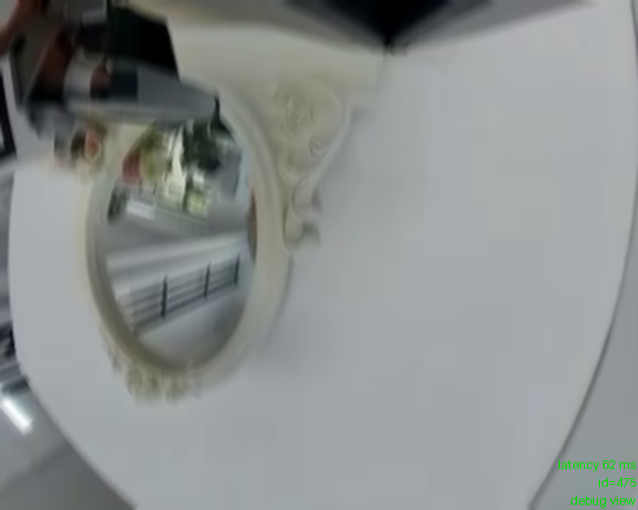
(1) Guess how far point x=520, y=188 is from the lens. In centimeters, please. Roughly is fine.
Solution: 44 cm
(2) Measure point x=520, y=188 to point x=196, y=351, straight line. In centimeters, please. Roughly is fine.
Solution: 76 cm
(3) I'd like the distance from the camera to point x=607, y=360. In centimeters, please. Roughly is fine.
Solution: 43 cm
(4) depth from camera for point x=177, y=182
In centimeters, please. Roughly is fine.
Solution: 63 cm
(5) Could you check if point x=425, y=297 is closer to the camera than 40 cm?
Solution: No
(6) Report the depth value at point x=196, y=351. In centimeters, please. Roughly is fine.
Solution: 64 cm
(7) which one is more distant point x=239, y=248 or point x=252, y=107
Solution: Point x=239, y=248
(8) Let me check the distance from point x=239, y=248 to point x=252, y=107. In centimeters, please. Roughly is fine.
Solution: 27 cm
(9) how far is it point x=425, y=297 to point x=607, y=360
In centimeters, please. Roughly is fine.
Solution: 46 cm
